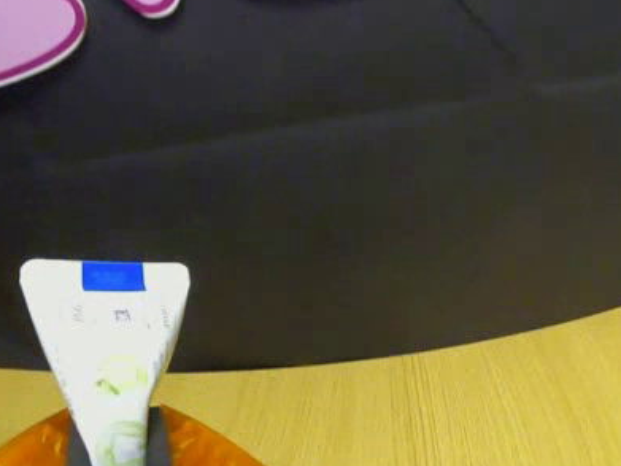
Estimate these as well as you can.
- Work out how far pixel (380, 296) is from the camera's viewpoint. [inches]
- Approximately 14.9 in.
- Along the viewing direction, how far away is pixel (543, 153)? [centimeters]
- Somewhere near 31.6 cm.
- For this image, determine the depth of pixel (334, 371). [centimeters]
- 41.3 cm.
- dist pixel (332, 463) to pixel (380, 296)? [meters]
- Around 0.138 m.
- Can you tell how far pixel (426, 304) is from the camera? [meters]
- 0.381 m.
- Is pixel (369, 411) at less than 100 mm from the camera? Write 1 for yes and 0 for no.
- 0
